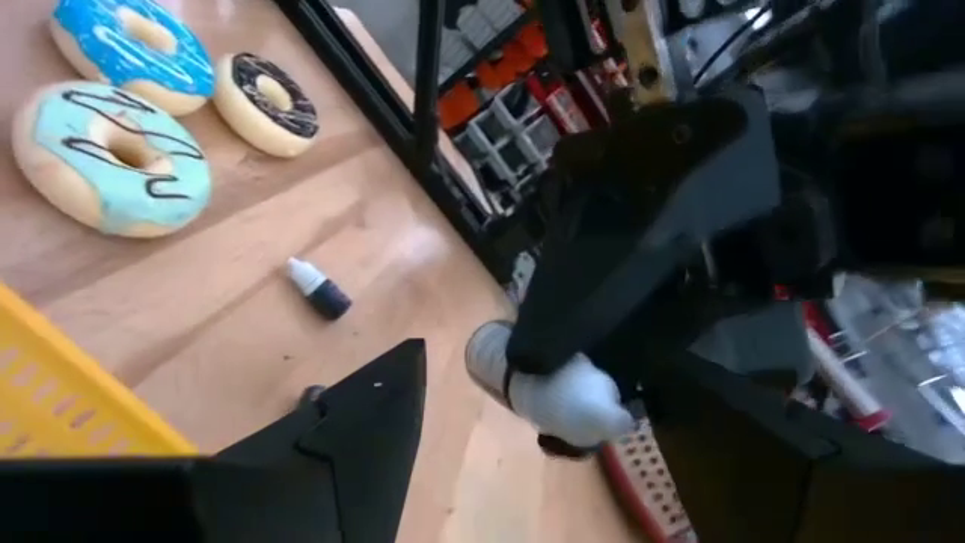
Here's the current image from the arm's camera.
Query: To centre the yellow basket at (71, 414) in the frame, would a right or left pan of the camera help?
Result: left
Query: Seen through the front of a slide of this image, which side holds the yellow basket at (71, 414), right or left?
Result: left
